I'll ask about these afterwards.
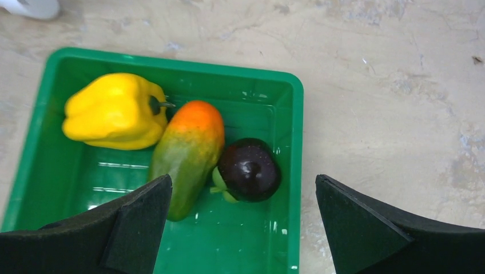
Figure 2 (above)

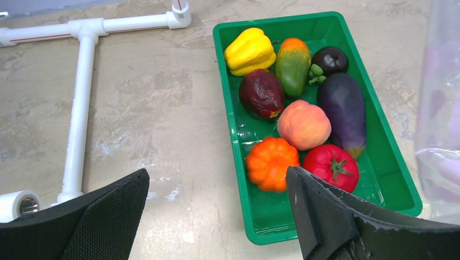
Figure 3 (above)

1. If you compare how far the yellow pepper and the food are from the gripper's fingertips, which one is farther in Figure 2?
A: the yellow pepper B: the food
A
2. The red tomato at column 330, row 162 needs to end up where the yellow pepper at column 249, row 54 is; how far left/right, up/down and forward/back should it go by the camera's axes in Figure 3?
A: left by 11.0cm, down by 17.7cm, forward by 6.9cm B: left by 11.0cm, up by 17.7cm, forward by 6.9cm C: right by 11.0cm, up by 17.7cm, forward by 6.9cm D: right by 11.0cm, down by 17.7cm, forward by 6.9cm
B
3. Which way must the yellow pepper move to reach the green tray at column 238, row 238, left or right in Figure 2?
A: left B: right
B
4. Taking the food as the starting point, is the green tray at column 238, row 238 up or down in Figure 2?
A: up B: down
B
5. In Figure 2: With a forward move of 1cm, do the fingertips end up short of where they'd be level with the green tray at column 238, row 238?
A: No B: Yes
B
